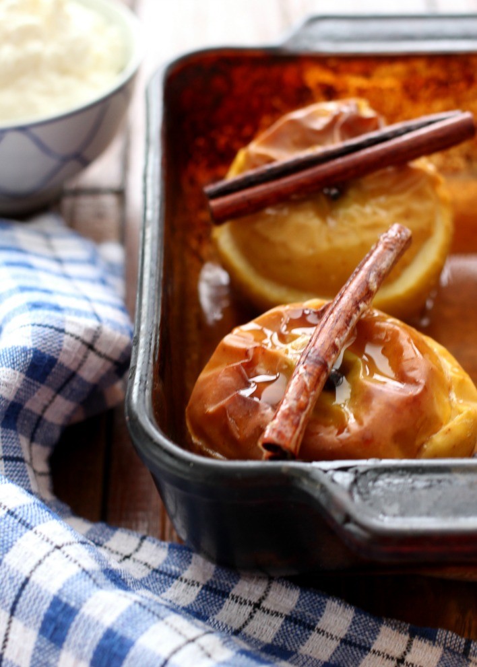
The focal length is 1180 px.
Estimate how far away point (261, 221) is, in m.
0.36
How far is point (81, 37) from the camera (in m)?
0.40
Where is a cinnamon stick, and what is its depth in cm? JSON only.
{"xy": [321, 155], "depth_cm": 35.9}
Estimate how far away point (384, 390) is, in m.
0.30
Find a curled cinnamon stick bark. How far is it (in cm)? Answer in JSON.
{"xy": [329, 345], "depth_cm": 29.9}
